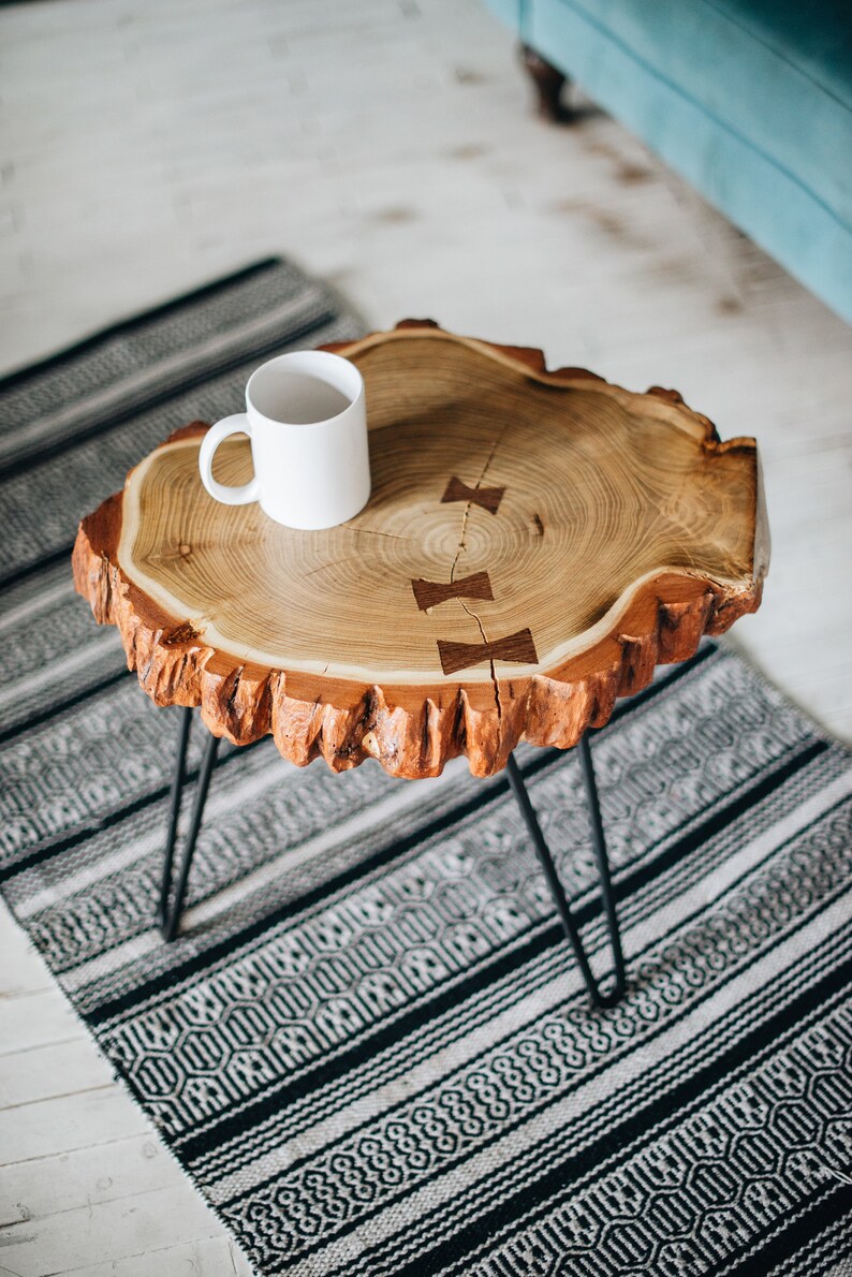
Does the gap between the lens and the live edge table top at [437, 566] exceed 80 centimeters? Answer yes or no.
Yes.

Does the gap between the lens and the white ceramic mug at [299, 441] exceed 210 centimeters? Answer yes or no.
No.

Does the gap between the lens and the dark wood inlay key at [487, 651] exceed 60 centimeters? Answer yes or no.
Yes.

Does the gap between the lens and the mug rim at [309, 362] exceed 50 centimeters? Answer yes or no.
Yes.

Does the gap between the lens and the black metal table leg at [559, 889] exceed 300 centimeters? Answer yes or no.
No.

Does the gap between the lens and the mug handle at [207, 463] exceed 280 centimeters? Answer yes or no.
No.

